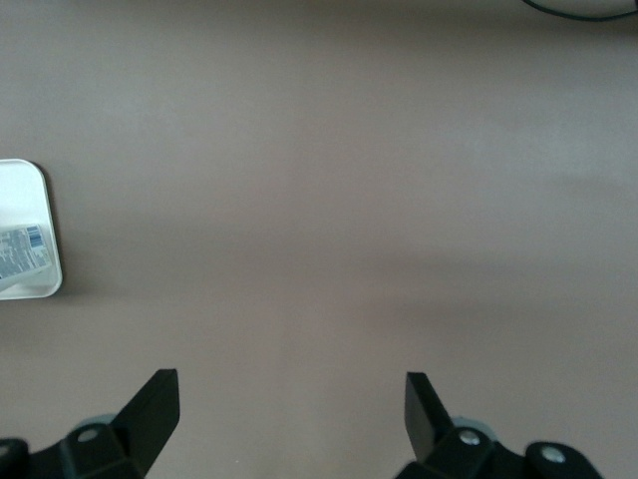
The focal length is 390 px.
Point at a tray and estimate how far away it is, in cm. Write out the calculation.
Pixel: (26, 190)
Edges: (31, 163), (31, 297)
Size in the image = 297 − 163 = 134 px
Physical size ≈ 21.6 cm
Distance = focal length × physical size / size in the image = 390 × 21.6 / 134 = 62.9 cm
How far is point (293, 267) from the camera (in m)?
0.642
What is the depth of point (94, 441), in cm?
10.3
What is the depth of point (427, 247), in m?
0.646
